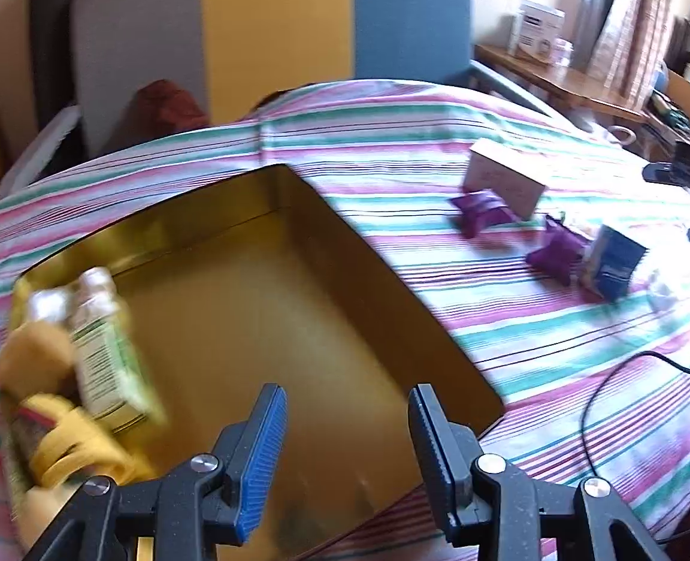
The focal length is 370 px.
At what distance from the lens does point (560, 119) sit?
0.69 metres

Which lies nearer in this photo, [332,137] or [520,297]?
[520,297]

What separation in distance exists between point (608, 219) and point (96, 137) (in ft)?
3.78

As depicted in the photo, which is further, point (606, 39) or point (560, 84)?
point (606, 39)

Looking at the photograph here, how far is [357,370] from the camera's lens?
240mm

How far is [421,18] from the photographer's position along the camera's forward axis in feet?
2.67

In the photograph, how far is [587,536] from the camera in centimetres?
4.6

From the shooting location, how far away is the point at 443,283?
0.992 ft

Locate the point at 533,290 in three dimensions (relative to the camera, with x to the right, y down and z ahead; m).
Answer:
(0.174, 0.008, 0.308)

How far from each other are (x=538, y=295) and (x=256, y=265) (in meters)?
0.25

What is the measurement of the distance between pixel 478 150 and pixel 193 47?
77.1cm

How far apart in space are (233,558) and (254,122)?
19.37 inches

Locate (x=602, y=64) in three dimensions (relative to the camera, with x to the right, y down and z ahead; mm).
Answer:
(1143, -979, 1127)

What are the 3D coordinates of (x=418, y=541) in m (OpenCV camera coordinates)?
(0.041, 0.144, 0.164)

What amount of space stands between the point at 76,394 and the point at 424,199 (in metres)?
0.37

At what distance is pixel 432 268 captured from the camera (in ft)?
1.03

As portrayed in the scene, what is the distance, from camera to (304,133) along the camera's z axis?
46.1 cm

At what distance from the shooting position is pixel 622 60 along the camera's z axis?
3.484 feet

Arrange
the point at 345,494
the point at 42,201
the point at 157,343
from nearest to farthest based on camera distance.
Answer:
the point at 345,494 → the point at 157,343 → the point at 42,201

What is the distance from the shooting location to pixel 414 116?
0.48 metres

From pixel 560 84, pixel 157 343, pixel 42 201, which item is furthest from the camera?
pixel 560 84

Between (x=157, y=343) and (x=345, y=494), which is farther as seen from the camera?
(x=157, y=343)

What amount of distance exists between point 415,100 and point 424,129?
0.05 metres
